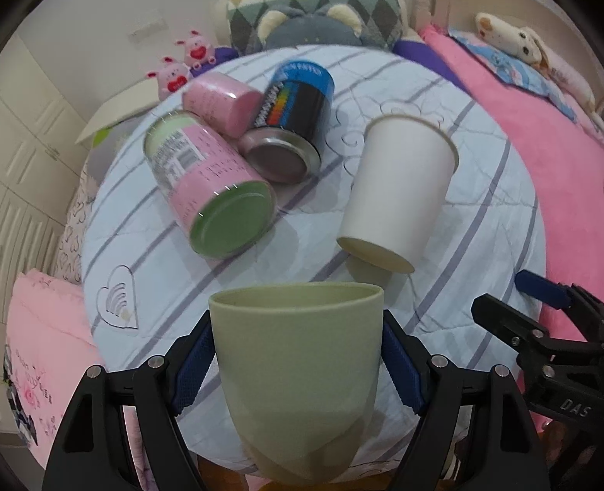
Quick check: how far is the green lid @ (x=233, y=221) from the pale green cup @ (x=297, y=366)?
99 mm
Work out how far the pink cylinder @ (x=219, y=101) is from the spot at (x=420, y=356).
237 mm
What distance is the white paper cup @ (x=397, y=188) from the camera at?
120 mm
i need the depth for the pink cylinder @ (x=219, y=101)
182 mm
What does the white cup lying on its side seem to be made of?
Paper
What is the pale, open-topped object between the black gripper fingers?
A cup
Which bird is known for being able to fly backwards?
The hummingbird
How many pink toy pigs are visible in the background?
There are two pink toy pigs.
